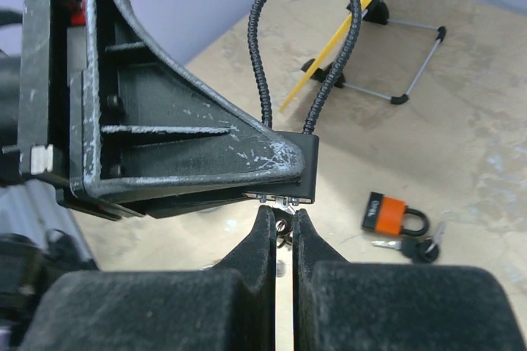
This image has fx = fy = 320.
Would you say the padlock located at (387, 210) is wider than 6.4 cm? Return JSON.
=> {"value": false}
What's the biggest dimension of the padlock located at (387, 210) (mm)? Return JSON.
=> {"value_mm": 72}
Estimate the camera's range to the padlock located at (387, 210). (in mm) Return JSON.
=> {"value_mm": 362}
